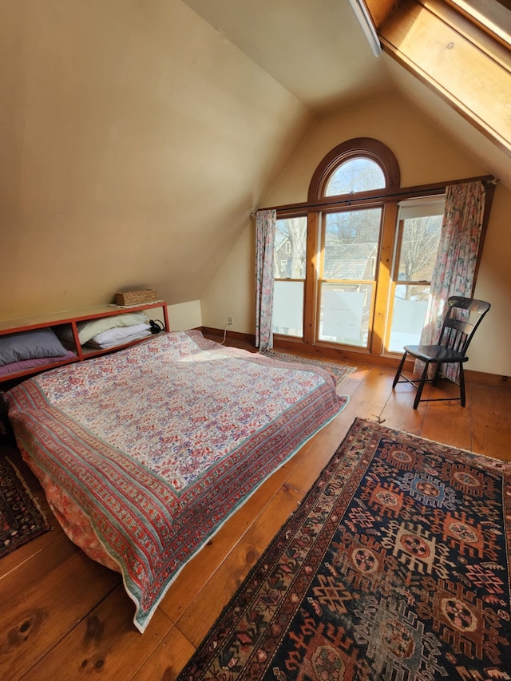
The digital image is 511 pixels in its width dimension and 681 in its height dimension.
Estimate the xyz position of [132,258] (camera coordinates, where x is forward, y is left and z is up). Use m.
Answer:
(2.97, 1.28, 0.86)

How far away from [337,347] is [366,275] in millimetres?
942

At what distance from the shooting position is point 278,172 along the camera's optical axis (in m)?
3.48

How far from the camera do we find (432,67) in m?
1.42

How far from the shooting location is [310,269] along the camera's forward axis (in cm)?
357

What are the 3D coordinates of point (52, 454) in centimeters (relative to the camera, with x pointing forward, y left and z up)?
(141, 100, -56)

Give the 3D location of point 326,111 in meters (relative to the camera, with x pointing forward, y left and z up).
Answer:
(3.00, -0.74, 2.41)

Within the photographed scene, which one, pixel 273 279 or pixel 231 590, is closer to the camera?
pixel 231 590

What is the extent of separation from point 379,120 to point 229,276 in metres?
2.51

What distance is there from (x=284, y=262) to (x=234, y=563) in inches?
132

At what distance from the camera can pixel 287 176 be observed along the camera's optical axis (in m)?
3.51

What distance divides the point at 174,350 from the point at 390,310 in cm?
238

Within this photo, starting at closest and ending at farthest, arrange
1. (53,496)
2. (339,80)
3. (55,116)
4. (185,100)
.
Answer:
(53,496) < (55,116) < (185,100) < (339,80)

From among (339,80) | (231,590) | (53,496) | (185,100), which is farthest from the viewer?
(339,80)

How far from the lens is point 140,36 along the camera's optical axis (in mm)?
1571

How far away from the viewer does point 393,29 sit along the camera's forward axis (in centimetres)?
167

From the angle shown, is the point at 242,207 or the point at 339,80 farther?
the point at 242,207

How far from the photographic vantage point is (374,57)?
214 centimetres

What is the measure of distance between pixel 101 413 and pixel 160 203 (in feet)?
6.33

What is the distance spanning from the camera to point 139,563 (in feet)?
3.25

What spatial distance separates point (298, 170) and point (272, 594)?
151 inches

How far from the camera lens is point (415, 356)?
7.97ft
